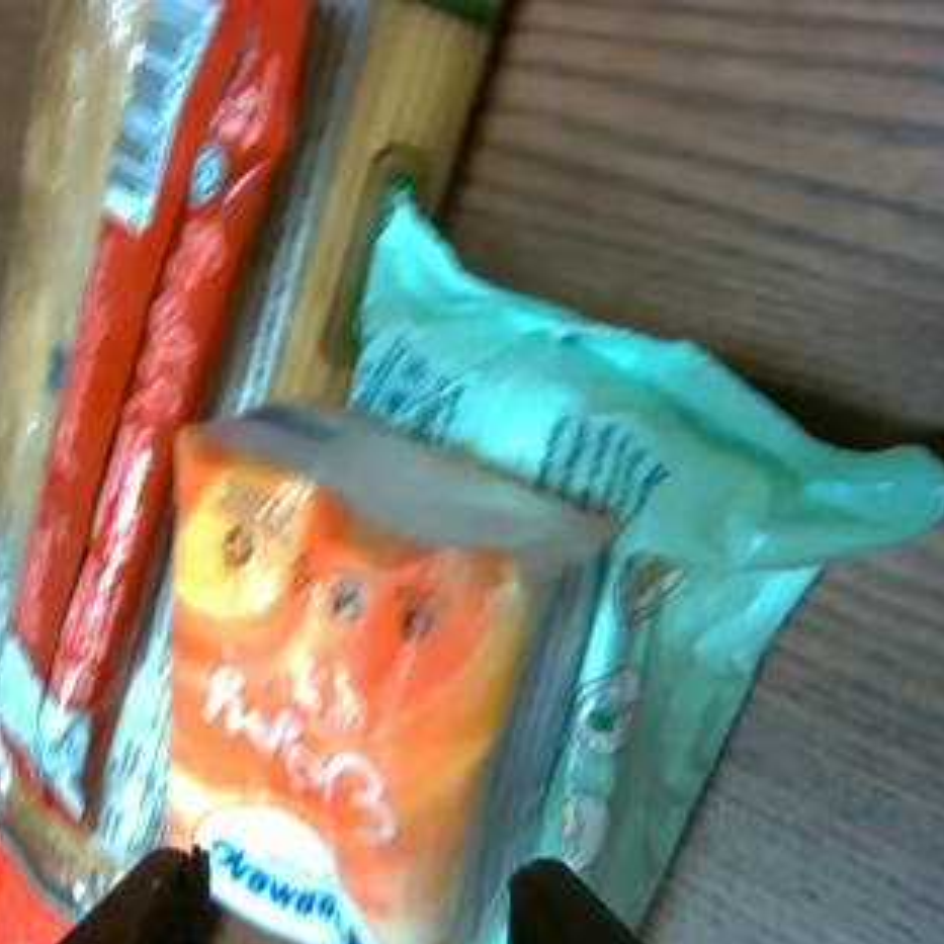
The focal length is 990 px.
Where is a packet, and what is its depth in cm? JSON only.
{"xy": [383, 575], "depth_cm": 10.7}
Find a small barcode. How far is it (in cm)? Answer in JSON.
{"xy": [141, 132], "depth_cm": 14.3}
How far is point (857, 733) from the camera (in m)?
0.136
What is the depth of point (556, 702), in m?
0.121
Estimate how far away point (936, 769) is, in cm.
13.1
